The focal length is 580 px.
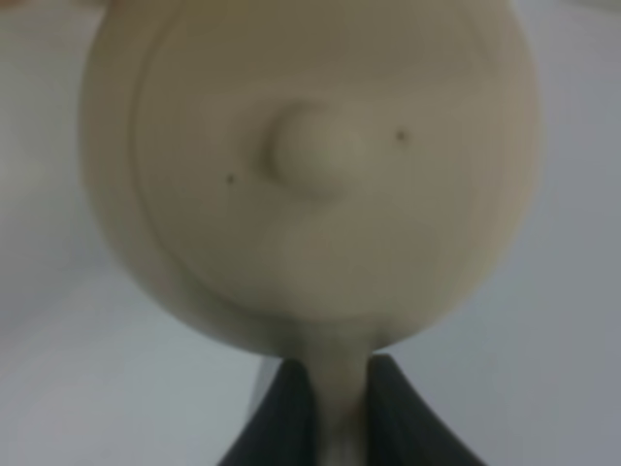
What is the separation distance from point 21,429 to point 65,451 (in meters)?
0.032

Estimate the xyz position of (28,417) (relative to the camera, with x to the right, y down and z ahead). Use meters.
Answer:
(-0.092, 0.060, 0.195)

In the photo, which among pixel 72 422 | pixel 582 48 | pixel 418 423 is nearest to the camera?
pixel 418 423

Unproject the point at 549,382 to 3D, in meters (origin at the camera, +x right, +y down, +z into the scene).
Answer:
(0.137, 0.083, 0.336)

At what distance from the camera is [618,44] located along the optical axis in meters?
0.285

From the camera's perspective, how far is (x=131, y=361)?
0.782ft

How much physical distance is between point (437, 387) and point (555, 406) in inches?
2.67

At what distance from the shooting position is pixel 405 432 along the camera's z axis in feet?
0.282

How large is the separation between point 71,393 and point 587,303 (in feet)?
0.855

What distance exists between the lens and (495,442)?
0.352 meters

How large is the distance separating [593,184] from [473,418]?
14.9 centimetres

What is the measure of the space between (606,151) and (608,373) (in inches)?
4.81

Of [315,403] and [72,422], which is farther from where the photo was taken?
[72,422]

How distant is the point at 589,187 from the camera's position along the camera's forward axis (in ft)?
0.998

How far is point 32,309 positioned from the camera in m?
0.182

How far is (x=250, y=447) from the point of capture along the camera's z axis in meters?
0.084

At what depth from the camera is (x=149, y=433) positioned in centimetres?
27.6

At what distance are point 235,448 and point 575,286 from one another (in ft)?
0.921

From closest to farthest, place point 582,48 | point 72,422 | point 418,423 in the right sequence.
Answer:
point 418,423, point 72,422, point 582,48

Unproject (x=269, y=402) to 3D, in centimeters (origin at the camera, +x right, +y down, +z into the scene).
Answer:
(-0.6, 2.7, 9.7)

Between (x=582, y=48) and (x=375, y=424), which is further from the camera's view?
(x=582, y=48)

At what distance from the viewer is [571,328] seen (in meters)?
0.325

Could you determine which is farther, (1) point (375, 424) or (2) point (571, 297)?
(2) point (571, 297)
